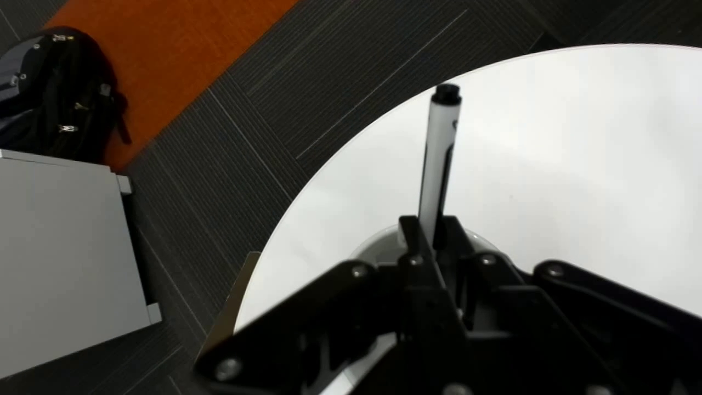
Question: distance camera the spot at (274, 278)
1: 15.8 centimeters 2: 34.7 centimeters
Answer: 2

Question: distance camera the spot at (612, 74)
1: 62.6 centimeters 2: 29.9 centimeters 3: 6.8 centimeters 4: 14.3 centimeters
Answer: 2

Question: distance camera the spot at (108, 57)
1: 68.4 centimeters 2: 231.8 centimeters 3: 126.0 centimeters
Answer: 3

